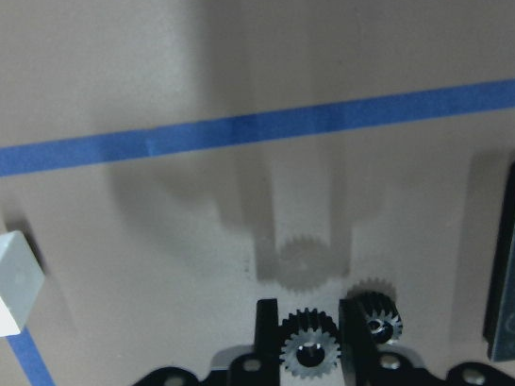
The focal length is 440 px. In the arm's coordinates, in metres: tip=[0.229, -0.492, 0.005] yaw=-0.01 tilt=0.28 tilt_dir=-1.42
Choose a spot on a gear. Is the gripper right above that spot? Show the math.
Gear: at (310, 352)
Spot straight below the gripper: (308, 326)
Offset right in the image ≈ 0.001 m
Offset up in the image ≈ -0.008 m
Image right, in the arm's axes = (cos(yaw), sin(yaw)) = (cos(-0.01), sin(-0.01)) = (1.000, -0.010)
Image up, in the arm's axes = (-sin(yaw), cos(yaw)) = (0.010, 1.000)
Move = offset right × image right + offset up × image up = 0.001 × (1.000, -0.010) + (-0.008) × (0.010, 1.000) = (0.001, -0.008) m
Target = tip + move = (0.229, -0.492) + (0.001, -0.008) = (0.230, -0.500) m
Distance to move = √(0.001² + (-0.008)²) = 0.008 m
Lined up (within 0.02 m)? 0.008 < 0.02, so yes
